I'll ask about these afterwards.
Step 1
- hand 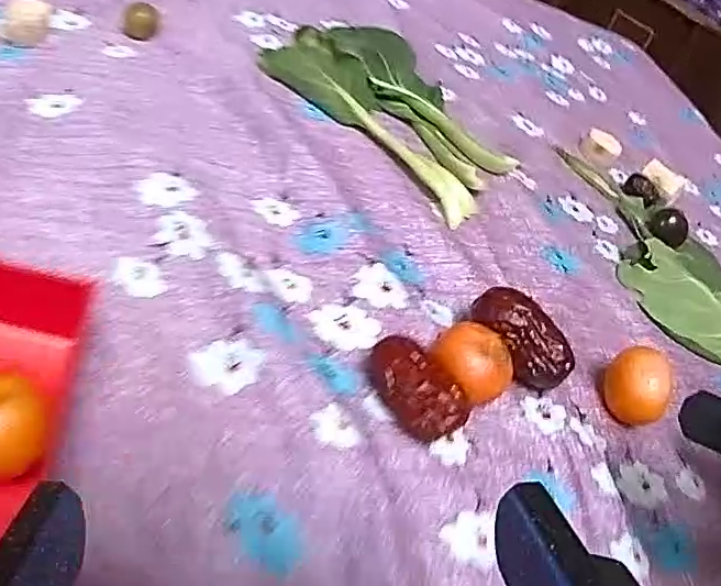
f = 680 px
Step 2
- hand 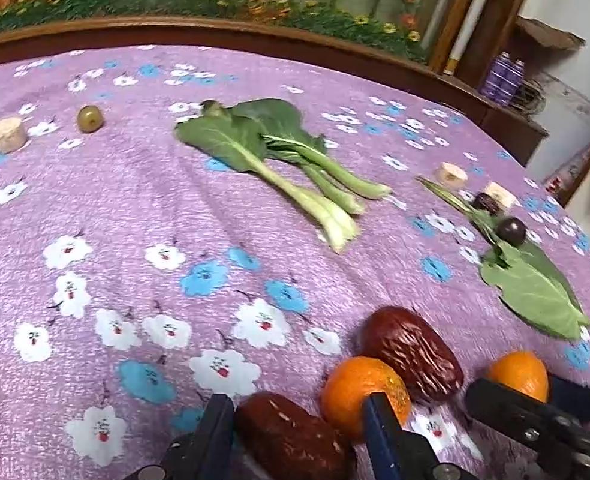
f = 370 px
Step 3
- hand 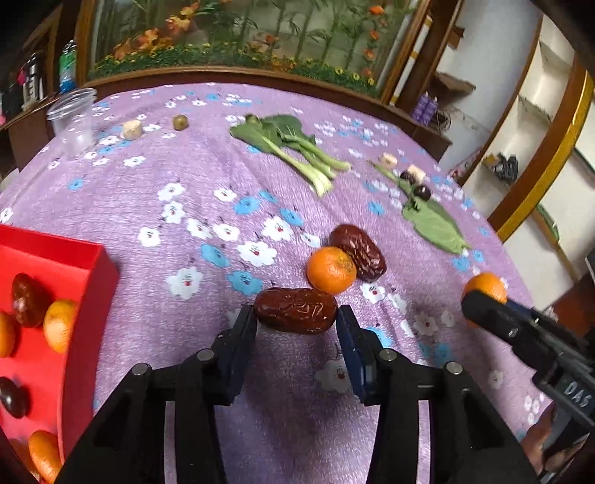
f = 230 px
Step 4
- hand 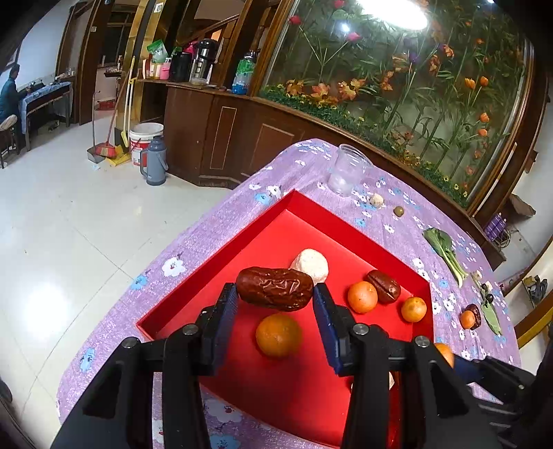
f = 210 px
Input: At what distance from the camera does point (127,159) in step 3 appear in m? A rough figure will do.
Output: It's roughly 0.20 m from the lens.
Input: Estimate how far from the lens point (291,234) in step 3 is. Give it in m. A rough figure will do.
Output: Estimated at 0.18 m.
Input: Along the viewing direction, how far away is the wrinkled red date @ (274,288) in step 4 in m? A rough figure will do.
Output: The wrinkled red date @ (274,288) in step 4 sits about 0.12 m away.
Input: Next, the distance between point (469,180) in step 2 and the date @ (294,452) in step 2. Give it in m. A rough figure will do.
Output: Looks like 0.37 m.
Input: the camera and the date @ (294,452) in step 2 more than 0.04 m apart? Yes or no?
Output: yes
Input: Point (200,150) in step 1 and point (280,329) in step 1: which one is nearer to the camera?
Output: point (280,329) in step 1
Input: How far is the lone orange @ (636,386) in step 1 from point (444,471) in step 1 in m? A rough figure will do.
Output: 0.10 m or so.
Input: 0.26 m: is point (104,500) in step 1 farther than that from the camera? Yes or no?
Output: no
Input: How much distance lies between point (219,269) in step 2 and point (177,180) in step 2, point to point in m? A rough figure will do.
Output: roughly 0.09 m
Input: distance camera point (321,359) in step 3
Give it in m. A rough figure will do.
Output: 0.13 m or so.
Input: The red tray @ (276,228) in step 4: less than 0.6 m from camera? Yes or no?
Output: yes
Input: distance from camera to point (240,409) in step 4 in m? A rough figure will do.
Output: Approximately 0.08 m.
